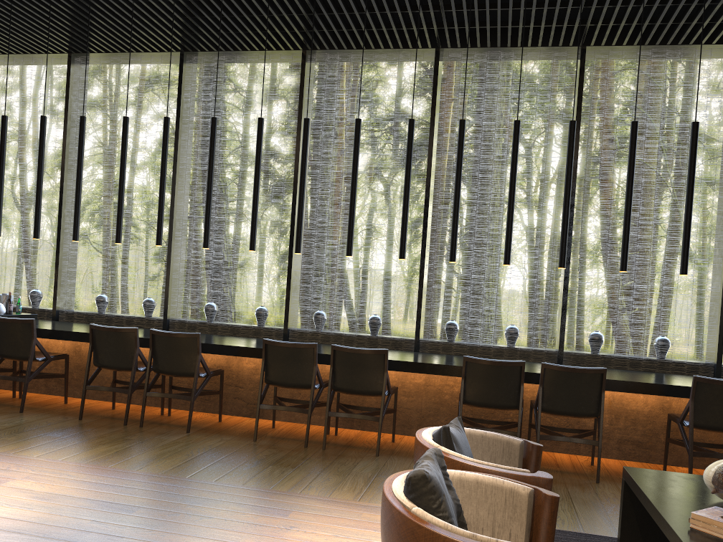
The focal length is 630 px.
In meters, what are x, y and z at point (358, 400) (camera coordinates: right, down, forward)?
(-0.02, 1.18, 5.73)

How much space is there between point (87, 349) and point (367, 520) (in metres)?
4.09

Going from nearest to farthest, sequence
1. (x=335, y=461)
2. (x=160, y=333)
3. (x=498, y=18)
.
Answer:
(x=335, y=461)
(x=160, y=333)
(x=498, y=18)

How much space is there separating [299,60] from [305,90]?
0.35 metres

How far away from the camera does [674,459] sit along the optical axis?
5152mm

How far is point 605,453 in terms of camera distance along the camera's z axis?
527 cm

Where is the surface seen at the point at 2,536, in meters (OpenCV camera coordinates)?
(-1.65, 1.22, 2.86)

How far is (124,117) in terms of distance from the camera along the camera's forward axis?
6394 mm

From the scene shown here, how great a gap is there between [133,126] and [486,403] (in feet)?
67.3

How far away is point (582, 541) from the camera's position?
328 centimetres

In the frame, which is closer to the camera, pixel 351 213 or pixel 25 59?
pixel 351 213

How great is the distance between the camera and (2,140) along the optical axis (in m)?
6.68

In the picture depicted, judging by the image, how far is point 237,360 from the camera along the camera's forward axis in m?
6.00

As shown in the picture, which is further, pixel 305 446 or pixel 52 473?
pixel 305 446

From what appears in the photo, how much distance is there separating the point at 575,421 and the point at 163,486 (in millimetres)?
3400

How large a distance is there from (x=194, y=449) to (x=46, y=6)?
4.90 meters

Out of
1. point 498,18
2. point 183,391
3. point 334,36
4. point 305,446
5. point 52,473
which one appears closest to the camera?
point 52,473

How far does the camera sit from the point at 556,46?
6.69 meters

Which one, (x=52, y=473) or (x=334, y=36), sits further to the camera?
(x=334, y=36)

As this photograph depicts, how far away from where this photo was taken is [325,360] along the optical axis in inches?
215

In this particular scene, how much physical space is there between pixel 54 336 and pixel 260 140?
271 cm

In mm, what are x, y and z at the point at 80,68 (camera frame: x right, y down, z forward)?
(-3510, -2524, 8098)

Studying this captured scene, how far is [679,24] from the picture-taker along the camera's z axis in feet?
19.7
